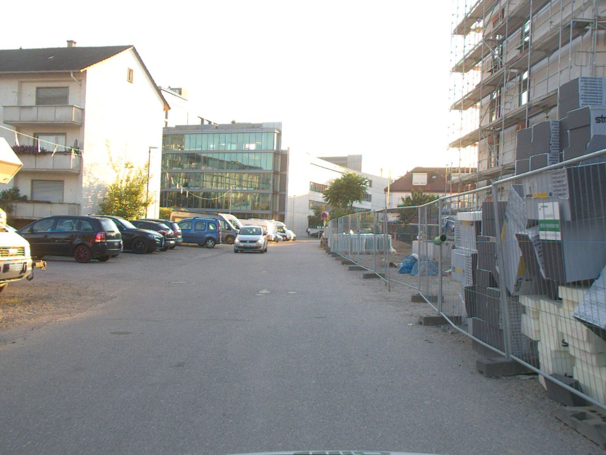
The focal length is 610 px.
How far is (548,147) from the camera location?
791cm

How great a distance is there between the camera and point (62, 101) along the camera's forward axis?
38318mm

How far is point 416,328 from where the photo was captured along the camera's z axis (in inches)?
372

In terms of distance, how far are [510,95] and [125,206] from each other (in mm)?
24462

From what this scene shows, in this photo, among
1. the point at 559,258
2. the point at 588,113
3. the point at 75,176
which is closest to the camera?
the point at 559,258

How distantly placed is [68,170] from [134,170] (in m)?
6.73

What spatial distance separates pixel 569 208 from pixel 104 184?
37.7 metres

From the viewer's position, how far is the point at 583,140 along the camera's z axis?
7314 mm

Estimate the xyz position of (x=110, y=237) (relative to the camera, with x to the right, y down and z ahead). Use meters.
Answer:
(-7.05, 0.37, 22.46)

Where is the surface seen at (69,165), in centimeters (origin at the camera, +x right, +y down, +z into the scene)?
(-1394, -349, 3660)

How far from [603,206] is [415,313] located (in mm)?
6786

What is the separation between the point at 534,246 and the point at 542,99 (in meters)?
17.8

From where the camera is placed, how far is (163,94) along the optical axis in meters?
46.1

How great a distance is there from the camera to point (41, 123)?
37120 millimetres

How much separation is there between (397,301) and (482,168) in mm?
20704

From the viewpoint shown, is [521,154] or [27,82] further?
[27,82]

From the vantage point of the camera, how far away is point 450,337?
8.72 metres

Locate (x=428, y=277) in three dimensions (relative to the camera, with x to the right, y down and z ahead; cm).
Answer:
(245, 93, 1193)

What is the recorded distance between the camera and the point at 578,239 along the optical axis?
4.99 meters

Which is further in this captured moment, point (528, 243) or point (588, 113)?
point (588, 113)

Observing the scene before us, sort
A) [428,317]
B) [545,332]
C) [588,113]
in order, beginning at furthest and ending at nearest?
[428,317]
[588,113]
[545,332]

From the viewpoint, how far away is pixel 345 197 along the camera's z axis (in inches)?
2107

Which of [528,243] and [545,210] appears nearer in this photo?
[545,210]
